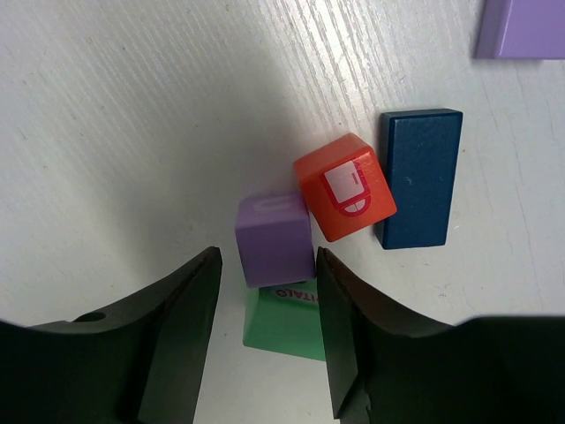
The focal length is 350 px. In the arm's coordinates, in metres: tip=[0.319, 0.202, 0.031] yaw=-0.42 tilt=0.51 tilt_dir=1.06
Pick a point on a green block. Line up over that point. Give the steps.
Green block: at (281, 313)
Spot straight below the gripper: (268, 255)
Offset right in the image ≈ 0.006 m
Offset up in the image ≈ -0.025 m
Image right, in the arm's axes = (cos(yaw), sin(yaw)) = (cos(-0.42), sin(-0.42)) = (0.913, -0.408)
Image up, in the arm's axes = (-sin(yaw), cos(yaw)) = (0.408, 0.913)
Move = offset right × image right + offset up × image up = 0.006 × (0.913, -0.408) + (-0.025) × (0.408, 0.913) = (-0.005, -0.025) m
Goal = tip + move = (0.319, 0.202) + (-0.005, -0.025) = (0.314, 0.177) m
Length of the move = √((-0.005)² + (-0.025)²) = 0.025 m
Lined up before the move (within 0.02 m)? 0.025 ≥ 0.02, so no
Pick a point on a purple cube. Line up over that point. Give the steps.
Purple cube: at (274, 234)
Spot straight below the gripper: (268, 255)
Offset right in the image ≈ 0.002 m
Offset up in the image ≈ 0.014 m
Image right, in the arm's axes = (cos(yaw), sin(yaw)) = (cos(-0.42), sin(-0.42)) = (0.913, -0.408)
Image up, in the arm's axes = (-sin(yaw), cos(yaw)) = (0.408, 0.913)
Move = offset right × image right + offset up × image up = 0.002 × (0.913, -0.408) + 0.014 × (0.408, 0.913) = (0.008, 0.012) m
Goal = tip + move = (0.319, 0.202) + (0.008, 0.012) = (0.327, 0.214) m
Length of the move = √(0.008² + 0.012²) = 0.014 m
Lined up before the move (within 0.02 m)? 0.014 < 0.02, so yes
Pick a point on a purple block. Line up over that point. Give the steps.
Purple block: at (521, 28)
Spot straight below the gripper: (268, 255)
Offset right in the image ≈ 0.092 m
Offset up in the image ≈ 0.088 m
Image right, in the arm's axes = (cos(yaw), sin(yaw)) = (cos(-0.42), sin(-0.42)) = (0.913, -0.408)
Image up, in the arm's axes = (-sin(yaw), cos(yaw)) = (0.408, 0.913)
Move = offset right × image right + offset up × image up = 0.092 × (0.913, -0.408) + 0.088 × (0.408, 0.913) = (0.120, 0.043) m
Goal = tip + move = (0.319, 0.202) + (0.120, 0.043) = (0.439, 0.245) m
Length of the move = √(0.120² + 0.043²) = 0.127 m
Lined up before the move (within 0.02 m)? 0.127 ≥ 0.02, so no
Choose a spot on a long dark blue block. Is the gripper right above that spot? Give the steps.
Long dark blue block: at (420, 139)
Spot straight below the gripper: (268, 255)
Offset right in the image ≈ 0.062 m
Offset up in the image ≈ 0.048 m
Image right, in the arm's axes = (cos(yaw), sin(yaw)) = (cos(-0.42), sin(-0.42)) = (0.913, -0.408)
Image up, in the arm's axes = (-sin(yaw), cos(yaw)) = (0.408, 0.913)
Move = offset right × image right + offset up × image up = 0.062 × (0.913, -0.408) + 0.048 × (0.408, 0.913) = (0.076, 0.019) m
Goal = tip + move = (0.319, 0.202) + (0.076, 0.019) = (0.395, 0.221) m
Length of the move = √(0.076² + 0.019²) = 0.078 m
Lined up (within 0.02 m)? 0.078 ≥ 0.02, so no
